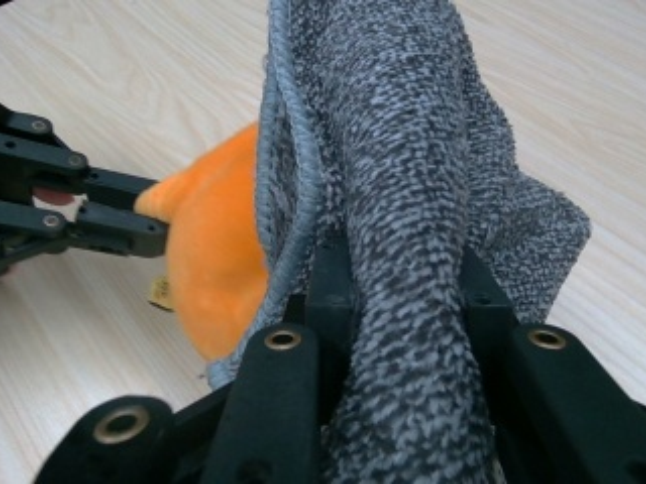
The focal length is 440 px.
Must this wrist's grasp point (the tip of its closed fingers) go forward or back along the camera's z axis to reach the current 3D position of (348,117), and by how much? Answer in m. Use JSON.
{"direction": "back", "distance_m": 0.018}

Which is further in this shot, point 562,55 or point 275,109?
point 562,55

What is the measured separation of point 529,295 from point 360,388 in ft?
0.21

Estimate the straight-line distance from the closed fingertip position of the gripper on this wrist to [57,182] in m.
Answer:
0.17

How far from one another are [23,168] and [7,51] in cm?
26.9

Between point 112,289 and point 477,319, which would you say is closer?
point 477,319

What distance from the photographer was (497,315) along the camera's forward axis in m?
0.07

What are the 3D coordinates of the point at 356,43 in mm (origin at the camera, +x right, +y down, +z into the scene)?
(8, -45, 99)

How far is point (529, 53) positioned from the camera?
0.33 m

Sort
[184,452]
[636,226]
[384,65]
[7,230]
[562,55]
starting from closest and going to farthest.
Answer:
[184,452] < [384,65] < [7,230] < [636,226] < [562,55]

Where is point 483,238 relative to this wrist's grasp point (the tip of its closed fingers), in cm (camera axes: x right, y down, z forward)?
(2.6, -0.7, 0.1)

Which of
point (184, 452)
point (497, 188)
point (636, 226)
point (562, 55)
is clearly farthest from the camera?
point (562, 55)

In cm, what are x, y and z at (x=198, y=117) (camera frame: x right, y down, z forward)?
(-8.9, -8.9, 32.2)

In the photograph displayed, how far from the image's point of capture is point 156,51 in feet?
1.21

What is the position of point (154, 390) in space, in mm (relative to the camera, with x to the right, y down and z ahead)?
(-82, 73, 221)

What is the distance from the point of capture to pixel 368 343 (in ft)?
0.24

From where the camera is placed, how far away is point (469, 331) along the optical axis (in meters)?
0.07

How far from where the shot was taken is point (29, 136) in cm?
19.7

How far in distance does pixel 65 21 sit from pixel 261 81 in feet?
0.68

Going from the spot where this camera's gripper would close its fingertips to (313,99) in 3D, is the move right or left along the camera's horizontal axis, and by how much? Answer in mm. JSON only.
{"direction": "left", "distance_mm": 18}

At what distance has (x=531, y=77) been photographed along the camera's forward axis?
316mm

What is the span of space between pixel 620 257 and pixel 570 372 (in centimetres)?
21.6

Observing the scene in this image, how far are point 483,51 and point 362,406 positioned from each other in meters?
0.34

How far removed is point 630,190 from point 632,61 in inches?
5.21

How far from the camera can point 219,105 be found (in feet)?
1.07

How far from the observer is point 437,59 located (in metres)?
0.10
